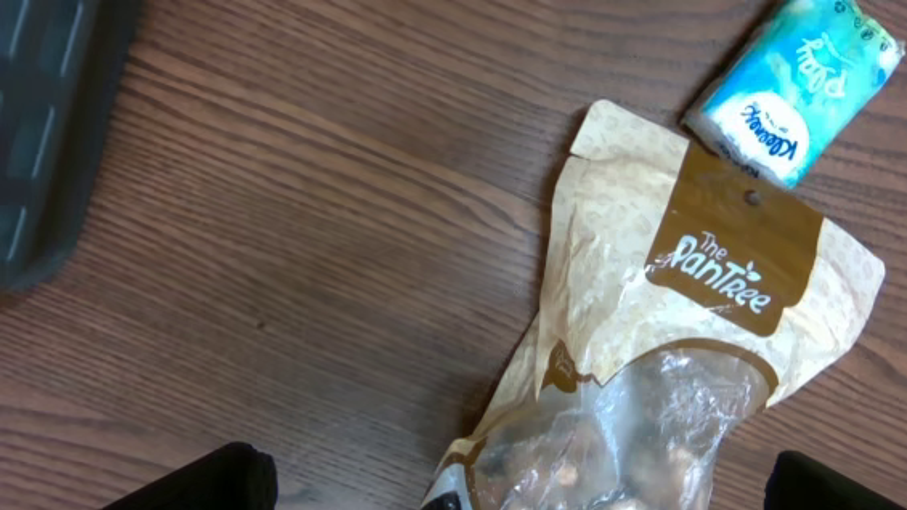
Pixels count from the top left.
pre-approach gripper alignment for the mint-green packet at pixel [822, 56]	0.123 m right, then 0.065 m up.
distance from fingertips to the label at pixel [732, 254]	0.147 m.
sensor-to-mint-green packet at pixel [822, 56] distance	0.207 m.
